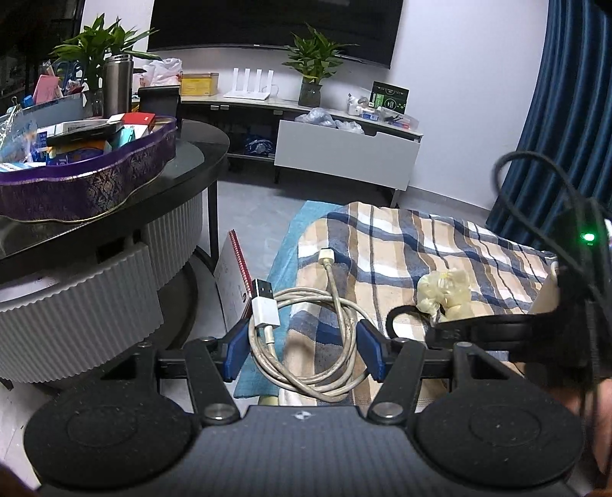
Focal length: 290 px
larger camera distance pixel (383, 135) or pixel (407, 234) - pixel (383, 135)
pixel (413, 265) distance to camera - 0.342 metres
sensor-to-pixel (317, 364) distance - 0.200 metres
distance camera to pixel (284, 101) - 1.283 metres
which farther pixel (351, 291) vs pixel (491, 425) - pixel (351, 291)
dist pixel (407, 234) to pixel (491, 425) - 0.365 metres
point-to-point distance pixel (413, 265)–pixel (284, 101) - 1.269 metres
